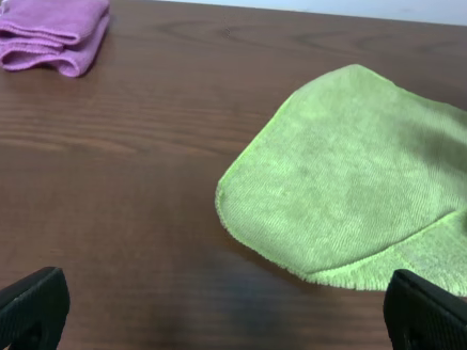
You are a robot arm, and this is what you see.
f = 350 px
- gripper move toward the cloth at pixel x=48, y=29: 0.186m to the left, 0.041m up, 0.320m forward
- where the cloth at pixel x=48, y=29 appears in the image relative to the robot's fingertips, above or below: above
